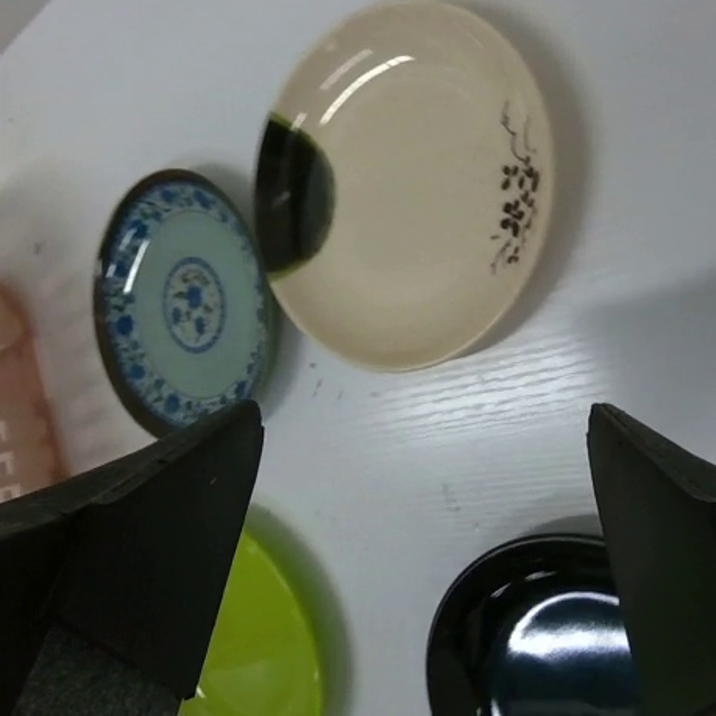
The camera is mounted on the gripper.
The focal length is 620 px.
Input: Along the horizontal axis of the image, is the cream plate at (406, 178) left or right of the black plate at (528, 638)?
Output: left
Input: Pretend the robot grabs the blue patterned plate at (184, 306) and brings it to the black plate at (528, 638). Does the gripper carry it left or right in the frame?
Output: right
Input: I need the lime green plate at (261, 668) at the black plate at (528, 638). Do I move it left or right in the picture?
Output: right
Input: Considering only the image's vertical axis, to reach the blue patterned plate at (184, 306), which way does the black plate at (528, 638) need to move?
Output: up
